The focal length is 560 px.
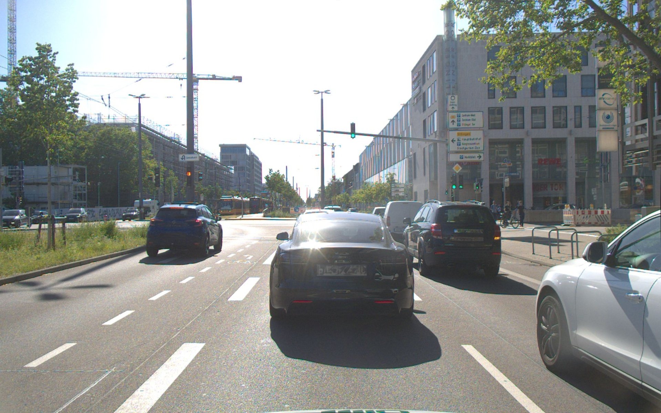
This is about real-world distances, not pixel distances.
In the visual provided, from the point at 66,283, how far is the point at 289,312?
6377mm

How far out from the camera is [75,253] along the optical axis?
14999 mm

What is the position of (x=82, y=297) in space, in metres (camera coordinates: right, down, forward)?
(-4.29, 1.52, 9.43)

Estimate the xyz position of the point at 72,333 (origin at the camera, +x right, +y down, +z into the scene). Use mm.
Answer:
(-3187, 1505, 6730)

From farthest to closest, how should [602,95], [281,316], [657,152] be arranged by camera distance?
[602,95] → [657,152] → [281,316]

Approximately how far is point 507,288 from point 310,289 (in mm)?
5547

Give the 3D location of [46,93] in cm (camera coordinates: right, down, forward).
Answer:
(-846, -307, 1625)

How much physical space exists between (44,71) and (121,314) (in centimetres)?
1113

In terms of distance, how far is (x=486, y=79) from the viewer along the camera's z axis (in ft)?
82.0

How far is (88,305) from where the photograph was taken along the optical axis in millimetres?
8717

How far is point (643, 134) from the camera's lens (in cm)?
2689

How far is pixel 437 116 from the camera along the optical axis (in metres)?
67.1

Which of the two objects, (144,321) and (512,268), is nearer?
(144,321)

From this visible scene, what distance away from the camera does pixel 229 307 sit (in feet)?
28.6

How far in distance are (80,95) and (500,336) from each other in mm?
14256

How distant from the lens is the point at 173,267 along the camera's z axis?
14133 millimetres

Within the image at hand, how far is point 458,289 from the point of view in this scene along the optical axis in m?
10.7

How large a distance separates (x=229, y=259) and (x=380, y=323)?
31.9 feet

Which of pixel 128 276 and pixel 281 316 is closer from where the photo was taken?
pixel 281 316

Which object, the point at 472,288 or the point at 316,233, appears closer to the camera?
the point at 316,233

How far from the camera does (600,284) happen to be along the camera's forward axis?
4.64 meters

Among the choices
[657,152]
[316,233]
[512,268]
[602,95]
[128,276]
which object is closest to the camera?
[316,233]

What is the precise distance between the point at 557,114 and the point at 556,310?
67.1 meters
